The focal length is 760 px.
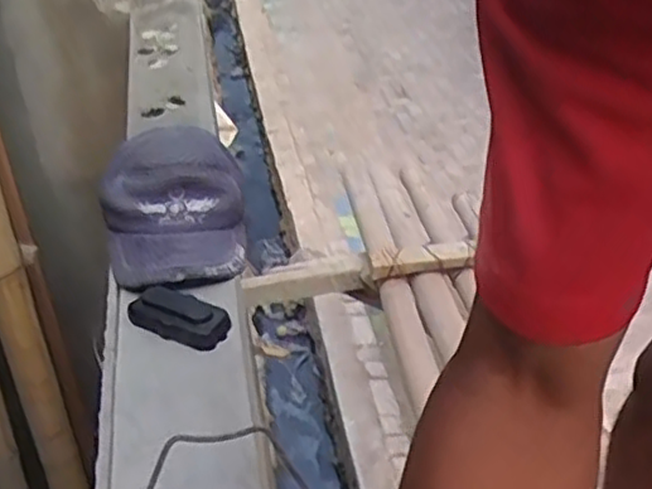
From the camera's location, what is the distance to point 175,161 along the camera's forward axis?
880 millimetres

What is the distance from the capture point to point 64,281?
1.662 m

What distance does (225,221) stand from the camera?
2.885 feet

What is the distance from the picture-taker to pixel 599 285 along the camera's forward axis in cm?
30.3

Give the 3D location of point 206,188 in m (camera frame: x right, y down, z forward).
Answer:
(-0.137, -0.064, 0.872)

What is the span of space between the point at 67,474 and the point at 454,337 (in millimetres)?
998

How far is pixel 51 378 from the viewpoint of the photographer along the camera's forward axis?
5.597ft

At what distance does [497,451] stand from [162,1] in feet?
4.364

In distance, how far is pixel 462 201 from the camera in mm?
1768

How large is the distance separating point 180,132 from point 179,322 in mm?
259

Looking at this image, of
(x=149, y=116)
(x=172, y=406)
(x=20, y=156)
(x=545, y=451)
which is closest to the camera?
(x=545, y=451)

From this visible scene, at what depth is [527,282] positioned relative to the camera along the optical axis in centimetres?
31.5

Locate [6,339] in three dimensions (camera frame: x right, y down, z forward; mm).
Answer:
(-682, 203, 1616)

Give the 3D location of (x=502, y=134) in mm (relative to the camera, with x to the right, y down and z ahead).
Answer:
(72, -45, 314)

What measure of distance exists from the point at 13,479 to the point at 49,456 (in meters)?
0.113

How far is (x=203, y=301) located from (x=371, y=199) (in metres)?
0.964

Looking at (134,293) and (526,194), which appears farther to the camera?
(134,293)

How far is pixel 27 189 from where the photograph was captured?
1.505 meters

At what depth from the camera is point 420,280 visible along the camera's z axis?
1.534 metres

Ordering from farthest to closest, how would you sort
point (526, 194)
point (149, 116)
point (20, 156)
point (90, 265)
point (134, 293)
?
point (90, 265)
point (20, 156)
point (149, 116)
point (134, 293)
point (526, 194)

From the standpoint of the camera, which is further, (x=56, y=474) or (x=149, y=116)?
(x=56, y=474)

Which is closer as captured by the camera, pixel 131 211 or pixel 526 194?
pixel 526 194

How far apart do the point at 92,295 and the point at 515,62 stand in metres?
1.627
